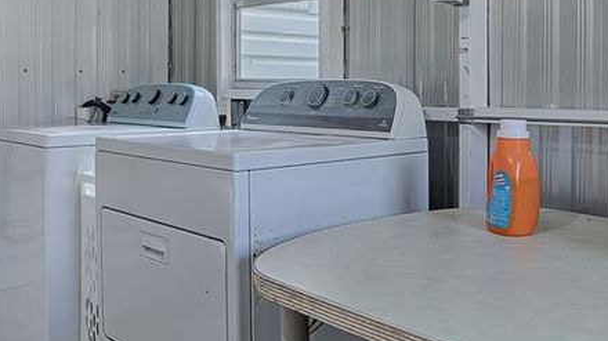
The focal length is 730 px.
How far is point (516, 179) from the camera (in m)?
1.685
